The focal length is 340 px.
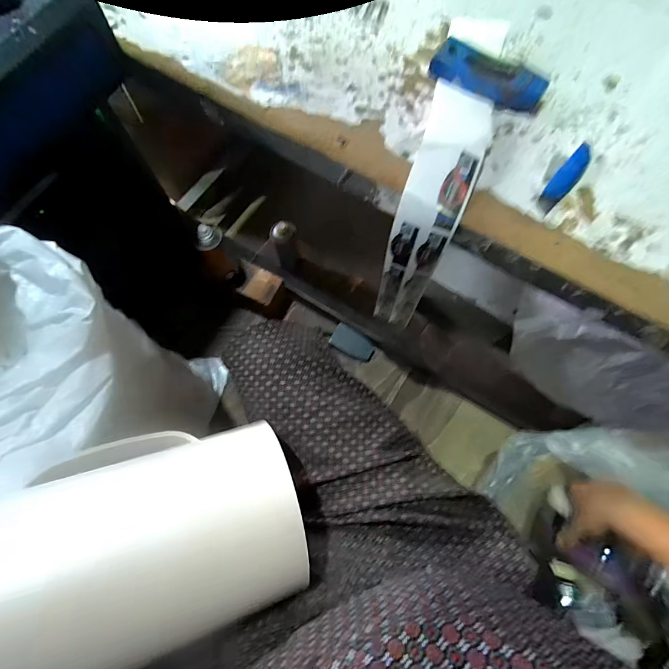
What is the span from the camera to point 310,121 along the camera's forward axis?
41.1 centimetres

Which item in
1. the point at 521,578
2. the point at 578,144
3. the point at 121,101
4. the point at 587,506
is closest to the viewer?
the point at 521,578

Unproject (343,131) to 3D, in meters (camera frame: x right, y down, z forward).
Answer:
(0.011, -0.242, 0.408)

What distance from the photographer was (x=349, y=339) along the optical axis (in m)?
0.876

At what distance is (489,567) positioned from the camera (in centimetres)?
34.1

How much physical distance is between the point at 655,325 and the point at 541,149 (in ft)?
0.760

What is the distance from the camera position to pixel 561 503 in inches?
20.64

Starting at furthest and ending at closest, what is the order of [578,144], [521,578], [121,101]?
1. [121,101]
2. [578,144]
3. [521,578]

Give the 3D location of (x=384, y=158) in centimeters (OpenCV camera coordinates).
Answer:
(5.8, -20.4, 39.7)

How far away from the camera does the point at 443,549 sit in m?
0.349

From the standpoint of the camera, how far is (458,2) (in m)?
0.484

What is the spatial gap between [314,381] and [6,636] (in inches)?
14.00

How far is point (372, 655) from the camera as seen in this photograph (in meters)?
0.189

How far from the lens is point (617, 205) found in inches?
14.65

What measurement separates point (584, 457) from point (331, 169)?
59.6 centimetres

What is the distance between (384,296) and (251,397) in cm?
29.5

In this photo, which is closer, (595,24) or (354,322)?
(595,24)

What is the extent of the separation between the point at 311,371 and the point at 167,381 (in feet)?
1.143

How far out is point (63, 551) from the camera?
365mm

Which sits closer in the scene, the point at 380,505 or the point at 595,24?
the point at 380,505

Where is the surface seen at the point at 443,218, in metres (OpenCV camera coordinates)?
(0.123, -0.131, 0.386)

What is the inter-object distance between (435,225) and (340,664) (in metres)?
0.389
